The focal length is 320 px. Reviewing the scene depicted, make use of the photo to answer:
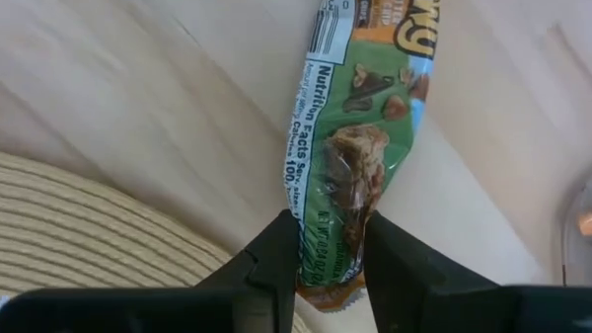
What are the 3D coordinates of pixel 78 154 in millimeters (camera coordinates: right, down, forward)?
(-73, -4, 107)

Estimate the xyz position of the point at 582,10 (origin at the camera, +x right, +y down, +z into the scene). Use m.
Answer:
(0.101, -0.055, 0.112)

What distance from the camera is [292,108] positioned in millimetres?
111

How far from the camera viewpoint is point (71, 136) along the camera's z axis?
0.347 ft

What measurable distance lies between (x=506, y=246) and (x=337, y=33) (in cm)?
11.2

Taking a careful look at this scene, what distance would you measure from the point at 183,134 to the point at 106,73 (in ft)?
0.099

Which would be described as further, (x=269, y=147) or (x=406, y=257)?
(x=269, y=147)

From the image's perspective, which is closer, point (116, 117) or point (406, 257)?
point (406, 257)

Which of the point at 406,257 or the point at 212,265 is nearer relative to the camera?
the point at 406,257

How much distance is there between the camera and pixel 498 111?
118 mm

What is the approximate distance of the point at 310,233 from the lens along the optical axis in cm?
9.4

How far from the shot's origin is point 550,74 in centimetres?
11.7

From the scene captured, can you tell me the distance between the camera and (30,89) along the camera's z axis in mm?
101

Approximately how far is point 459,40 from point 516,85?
0.029 metres

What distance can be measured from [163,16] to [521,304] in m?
0.112

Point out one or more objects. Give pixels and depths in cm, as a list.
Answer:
- granola bar [348, 165]: 9.4 cm

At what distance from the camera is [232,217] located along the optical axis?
11.8 cm

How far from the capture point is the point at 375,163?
0.311 ft
